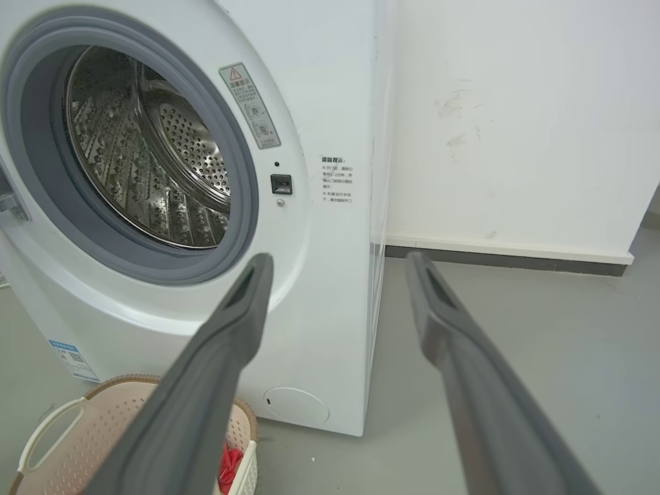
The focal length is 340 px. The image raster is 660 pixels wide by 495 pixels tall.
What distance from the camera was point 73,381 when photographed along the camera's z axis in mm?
730

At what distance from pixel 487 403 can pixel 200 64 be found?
0.362 meters

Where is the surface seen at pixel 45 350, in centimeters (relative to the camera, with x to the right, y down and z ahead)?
(-68.9, 24.9, 80.6)

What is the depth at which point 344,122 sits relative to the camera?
30.1 cm

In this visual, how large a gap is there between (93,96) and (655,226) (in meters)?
1.692

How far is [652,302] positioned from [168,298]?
1.151m

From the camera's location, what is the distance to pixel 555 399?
2.134 ft

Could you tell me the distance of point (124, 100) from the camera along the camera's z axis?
0.730 meters

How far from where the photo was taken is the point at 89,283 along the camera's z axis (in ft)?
1.777

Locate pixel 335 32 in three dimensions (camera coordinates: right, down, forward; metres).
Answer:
(0.004, -0.171, 0.264)

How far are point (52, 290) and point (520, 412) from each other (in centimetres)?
68.5

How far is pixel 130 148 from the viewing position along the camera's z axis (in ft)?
2.452

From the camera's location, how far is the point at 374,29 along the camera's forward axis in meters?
0.259

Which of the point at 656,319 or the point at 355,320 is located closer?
the point at 355,320

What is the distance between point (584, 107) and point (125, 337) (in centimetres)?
106.5

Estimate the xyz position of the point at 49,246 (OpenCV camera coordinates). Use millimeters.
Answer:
(-433, -2, 516)

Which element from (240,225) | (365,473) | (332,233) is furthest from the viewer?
(365,473)

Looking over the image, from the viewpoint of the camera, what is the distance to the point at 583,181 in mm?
839

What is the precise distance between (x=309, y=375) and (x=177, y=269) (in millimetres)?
250

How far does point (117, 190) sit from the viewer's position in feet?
2.307

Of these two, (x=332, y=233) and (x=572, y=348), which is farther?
(x=572, y=348)

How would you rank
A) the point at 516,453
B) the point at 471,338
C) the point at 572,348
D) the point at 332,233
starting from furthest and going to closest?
1. the point at 572,348
2. the point at 332,233
3. the point at 471,338
4. the point at 516,453

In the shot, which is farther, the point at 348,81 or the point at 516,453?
the point at 348,81
